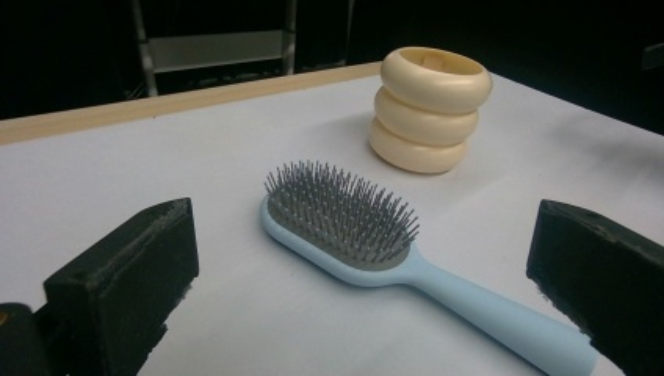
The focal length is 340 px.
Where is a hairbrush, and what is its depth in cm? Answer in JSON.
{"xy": [342, 221], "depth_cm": 22.9}
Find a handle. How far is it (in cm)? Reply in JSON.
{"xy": [552, 345], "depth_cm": 18.4}
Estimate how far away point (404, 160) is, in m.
0.327
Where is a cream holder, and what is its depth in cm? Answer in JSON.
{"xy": [433, 94], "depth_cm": 28.6}
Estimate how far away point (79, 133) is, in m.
0.319
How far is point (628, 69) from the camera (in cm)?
56.8
